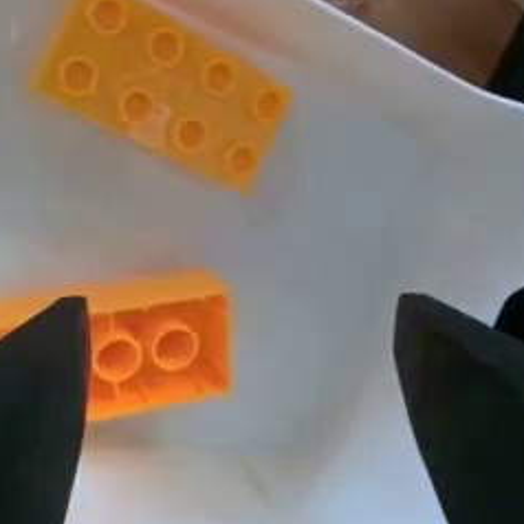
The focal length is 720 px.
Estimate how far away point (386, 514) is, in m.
0.23
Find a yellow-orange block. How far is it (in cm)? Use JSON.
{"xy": [161, 318], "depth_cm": 19.3}
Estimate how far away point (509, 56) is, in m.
0.24
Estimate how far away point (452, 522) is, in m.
0.09
